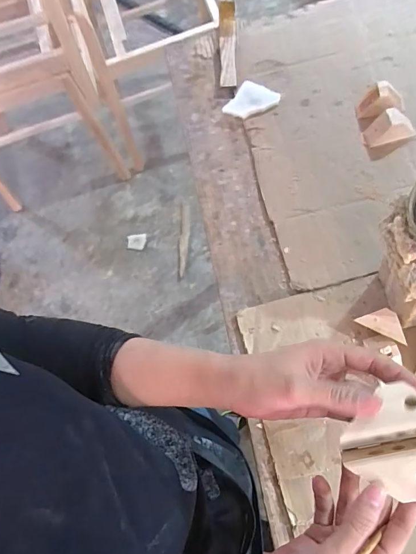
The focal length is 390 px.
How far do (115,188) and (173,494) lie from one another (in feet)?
5.80

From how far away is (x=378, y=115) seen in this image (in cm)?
74.6

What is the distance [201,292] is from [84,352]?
129.2cm

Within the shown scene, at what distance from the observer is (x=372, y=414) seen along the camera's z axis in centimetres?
24.4

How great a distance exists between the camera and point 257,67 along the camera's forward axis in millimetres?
891

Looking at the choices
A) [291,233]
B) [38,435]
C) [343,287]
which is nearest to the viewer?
[38,435]

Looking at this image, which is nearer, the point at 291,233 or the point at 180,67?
the point at 291,233

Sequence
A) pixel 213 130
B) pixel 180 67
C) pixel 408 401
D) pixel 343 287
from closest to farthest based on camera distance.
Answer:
pixel 408 401 → pixel 343 287 → pixel 213 130 → pixel 180 67

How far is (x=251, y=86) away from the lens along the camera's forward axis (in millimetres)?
856

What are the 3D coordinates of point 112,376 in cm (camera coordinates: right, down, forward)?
(-8.1, 9.3, 35.1)

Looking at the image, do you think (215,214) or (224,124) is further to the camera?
(224,124)

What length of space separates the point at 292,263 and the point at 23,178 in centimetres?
175.1

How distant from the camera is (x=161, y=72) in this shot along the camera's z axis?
7.235 ft

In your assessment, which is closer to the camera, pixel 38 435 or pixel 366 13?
pixel 38 435

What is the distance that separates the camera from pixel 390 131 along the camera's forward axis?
0.72 metres

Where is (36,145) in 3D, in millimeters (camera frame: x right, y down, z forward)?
(-726, -510, 2190)

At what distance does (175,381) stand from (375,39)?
0.83 m

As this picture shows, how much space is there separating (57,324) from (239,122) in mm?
572

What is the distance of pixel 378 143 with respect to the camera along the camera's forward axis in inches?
29.07

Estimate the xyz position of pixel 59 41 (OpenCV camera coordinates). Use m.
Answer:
(-0.436, -0.686, 1.643)

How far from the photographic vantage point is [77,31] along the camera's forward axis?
1.87 metres

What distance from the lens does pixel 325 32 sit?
2.914 feet

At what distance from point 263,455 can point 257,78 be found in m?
0.70
